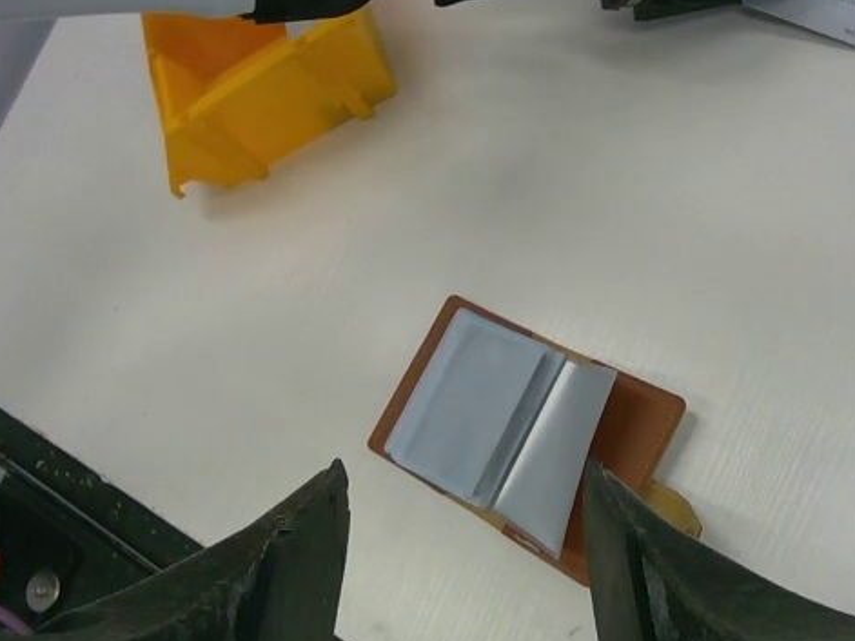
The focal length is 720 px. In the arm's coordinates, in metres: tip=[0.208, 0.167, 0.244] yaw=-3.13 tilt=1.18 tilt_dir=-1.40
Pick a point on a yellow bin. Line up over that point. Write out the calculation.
Yellow bin: pixel (244, 89)
Going straight down, the gripper lands at: (643, 550)
Error right in the picture ≈ -0.209 m
Error up in the picture ≈ 0.274 m
Picture right, in the arm's axes = (cos(yaw), sin(yaw)) = (cos(-3.13), sin(-3.13)) = (-1.000, -0.012)
Picture up, in the arm's axes = (-sin(yaw), cos(yaw)) = (0.012, -1.000)
Move = error right × picture right + error up × picture up = -0.209 × (-1.000, -0.012) + 0.274 × (0.012, -1.000) = (0.212, -0.271) m
New position = tip + move = (0.208, 0.167) + (0.212, -0.271) = (0.420, -0.104) m
Length of the move = √(0.212² + (-0.271)²) = 0.344 m
Lined up before moving (within 0.02 m)? 0.344 ≥ 0.02, so no
